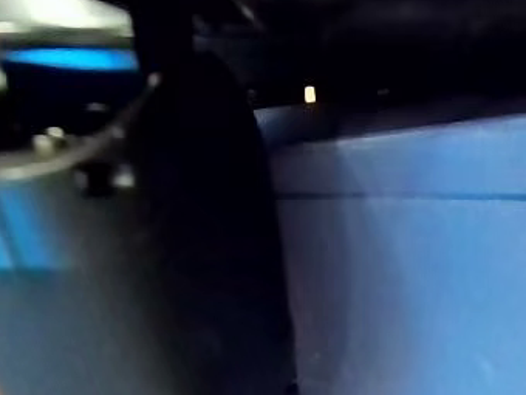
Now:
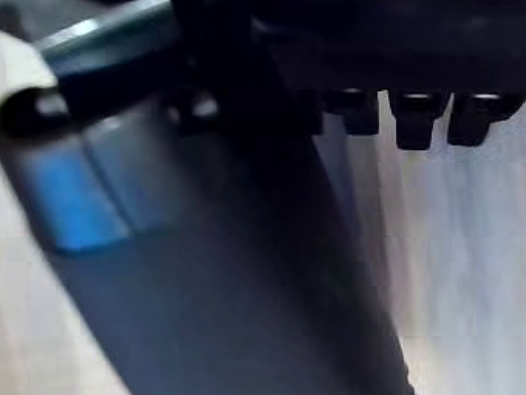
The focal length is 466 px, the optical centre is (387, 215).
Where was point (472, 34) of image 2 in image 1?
on the gripper
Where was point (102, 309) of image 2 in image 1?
on the gripper
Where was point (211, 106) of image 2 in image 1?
on the gripper
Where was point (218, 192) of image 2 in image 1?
on the gripper
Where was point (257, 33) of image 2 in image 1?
on the gripper
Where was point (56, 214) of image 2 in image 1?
on the gripper
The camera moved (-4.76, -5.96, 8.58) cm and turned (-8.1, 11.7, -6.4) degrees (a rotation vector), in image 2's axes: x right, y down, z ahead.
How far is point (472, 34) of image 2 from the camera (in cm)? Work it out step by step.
In image 1: it moves with the camera, so can't triangulate
Depth by eye ≈ 5.6 cm
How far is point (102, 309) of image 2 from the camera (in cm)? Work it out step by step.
In image 1: it moves with the camera, so can't triangulate
Depth by eye ≈ 4.8 cm
